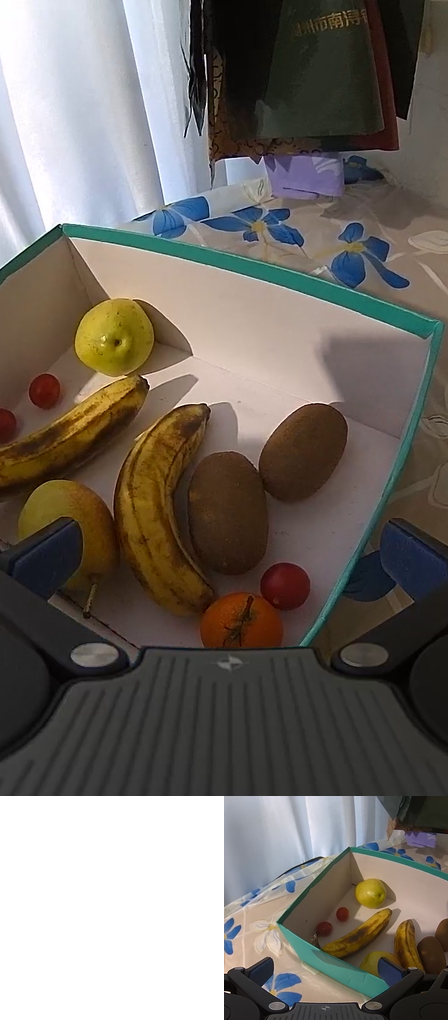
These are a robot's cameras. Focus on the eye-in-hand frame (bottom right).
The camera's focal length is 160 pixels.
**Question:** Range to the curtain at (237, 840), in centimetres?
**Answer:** 34.1

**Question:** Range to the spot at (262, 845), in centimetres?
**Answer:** 40.0

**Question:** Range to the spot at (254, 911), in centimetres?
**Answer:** 37.4

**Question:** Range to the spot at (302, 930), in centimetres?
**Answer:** 26.3

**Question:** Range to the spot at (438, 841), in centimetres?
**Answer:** 48.6

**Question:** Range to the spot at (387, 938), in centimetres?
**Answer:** 29.1

